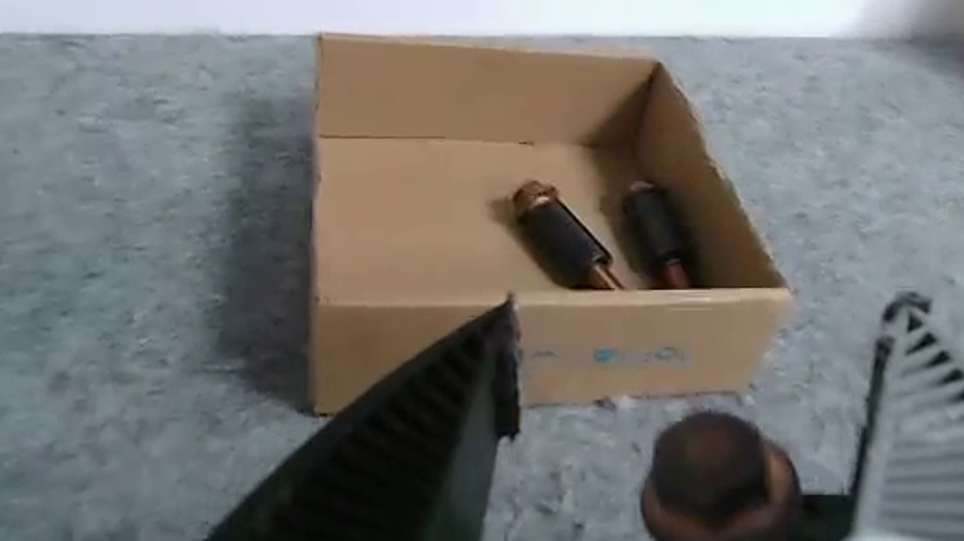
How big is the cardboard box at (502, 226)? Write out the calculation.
Real size: about 16.6 cm
Opposite edges: (315, 224), (754, 231)
Size in pixels = sqrt((754 - 315)^2 + (231 - 224)^2) = 439 px
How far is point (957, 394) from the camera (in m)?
0.104
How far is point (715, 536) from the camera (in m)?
0.101
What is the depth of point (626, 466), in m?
0.266
